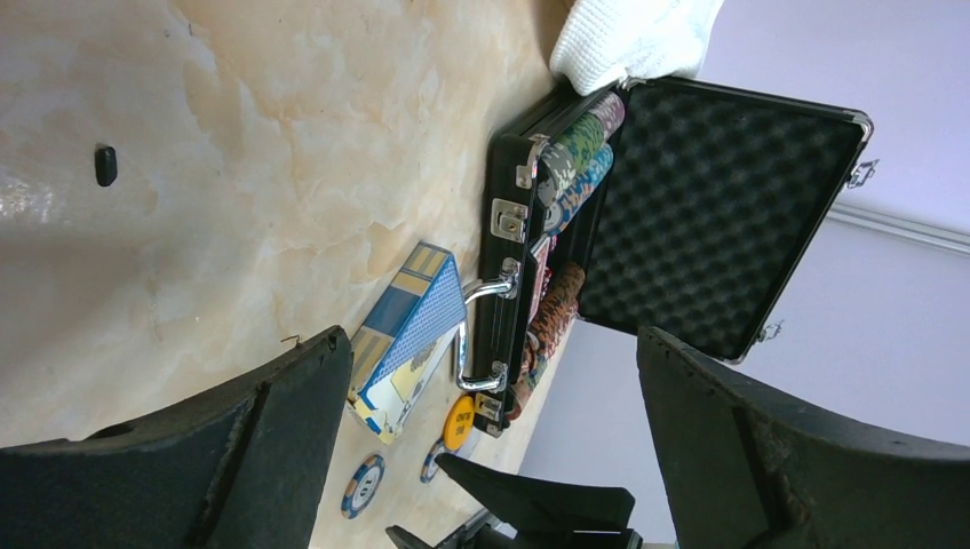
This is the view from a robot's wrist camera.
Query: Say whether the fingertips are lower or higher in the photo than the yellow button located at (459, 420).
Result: The fingertips are higher in the photo.
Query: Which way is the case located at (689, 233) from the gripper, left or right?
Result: That's right.
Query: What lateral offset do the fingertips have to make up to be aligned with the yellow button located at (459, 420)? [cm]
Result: It comes to 3.0 cm left.
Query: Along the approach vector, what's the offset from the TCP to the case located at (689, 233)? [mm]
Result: Something like 288 mm.
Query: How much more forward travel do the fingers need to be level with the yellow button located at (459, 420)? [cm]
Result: Estimated 10.2 cm.
